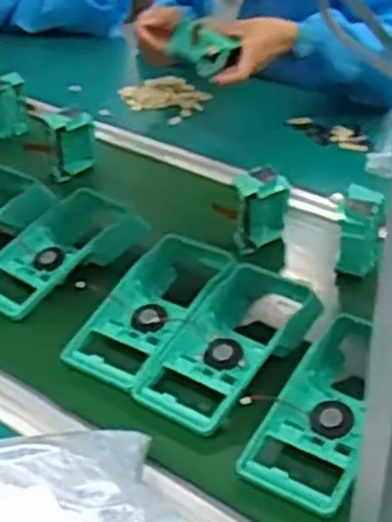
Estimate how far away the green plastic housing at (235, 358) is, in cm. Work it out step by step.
Edge pixels: (290, 279), (160, 415)
True size: about 16.1 cm
Size in pixels = sqrt((290 - 160)^2 + (415 - 279)^2) = 188 px
Focal length: about 850 px
Distance = focal length * true size / size in pixels = 850 * 16.1 / 188 = 72.8 cm
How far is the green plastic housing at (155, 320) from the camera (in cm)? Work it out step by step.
Edge pixels: (205, 243), (93, 377)
True size: about 15.8 cm
Size in pixels = sqrt((205 - 93)^2 + (377 - 243)^2) = 175 px
Distance = focal length * true size / size in pixels = 850 * 15.8 / 175 = 76.7 cm
